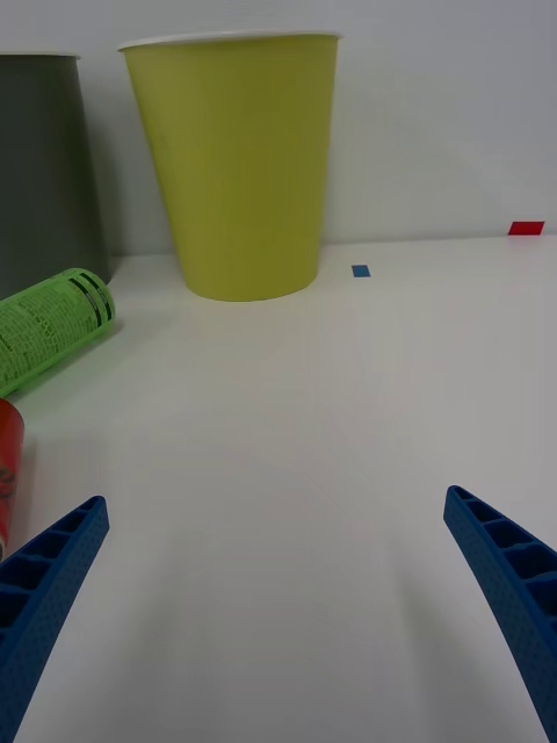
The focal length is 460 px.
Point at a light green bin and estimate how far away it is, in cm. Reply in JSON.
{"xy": [244, 161], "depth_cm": 40.0}
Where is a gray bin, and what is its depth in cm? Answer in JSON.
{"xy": [42, 161], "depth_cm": 42.9}
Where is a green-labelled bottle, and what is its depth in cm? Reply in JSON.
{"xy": [51, 325], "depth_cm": 36.0}
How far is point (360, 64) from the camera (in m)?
0.515
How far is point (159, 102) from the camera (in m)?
0.385
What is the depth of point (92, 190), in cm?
50.2
